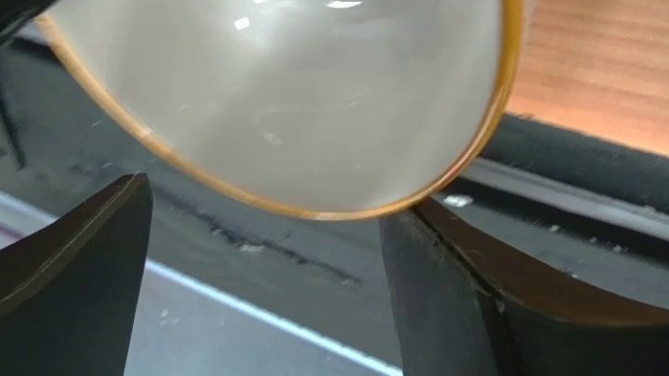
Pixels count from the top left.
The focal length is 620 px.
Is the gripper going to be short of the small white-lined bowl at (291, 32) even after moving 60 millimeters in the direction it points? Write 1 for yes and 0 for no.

0

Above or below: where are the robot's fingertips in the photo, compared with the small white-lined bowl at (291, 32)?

below

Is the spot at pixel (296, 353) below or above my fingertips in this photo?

below

